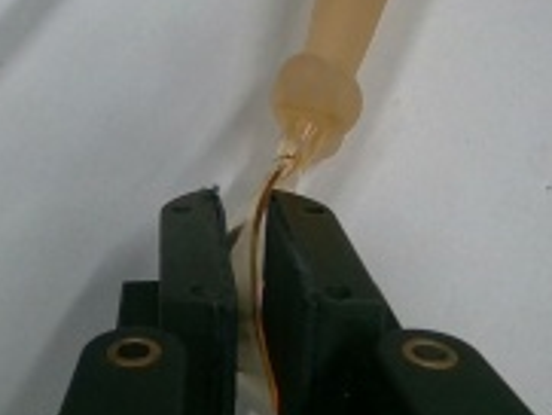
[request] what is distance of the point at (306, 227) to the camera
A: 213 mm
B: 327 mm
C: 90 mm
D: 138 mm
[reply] C
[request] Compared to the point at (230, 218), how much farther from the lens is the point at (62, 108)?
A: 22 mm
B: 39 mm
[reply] A
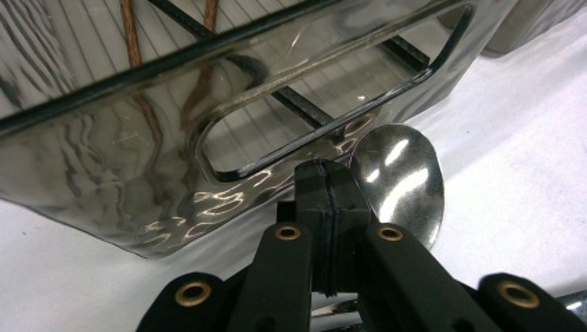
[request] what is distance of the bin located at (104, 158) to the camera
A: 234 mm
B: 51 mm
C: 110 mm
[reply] B
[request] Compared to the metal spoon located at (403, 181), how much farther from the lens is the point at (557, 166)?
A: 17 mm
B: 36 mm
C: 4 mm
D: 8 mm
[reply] B
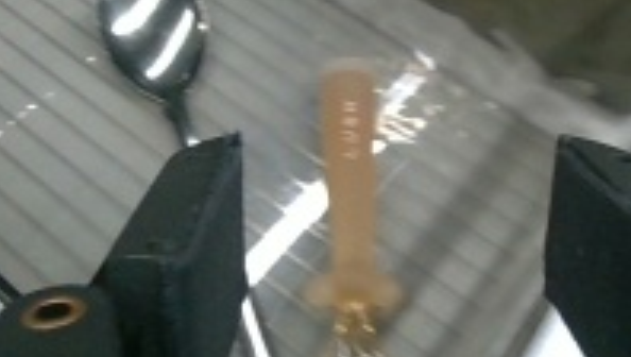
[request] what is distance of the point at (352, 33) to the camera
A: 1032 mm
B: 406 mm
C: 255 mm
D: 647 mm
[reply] C
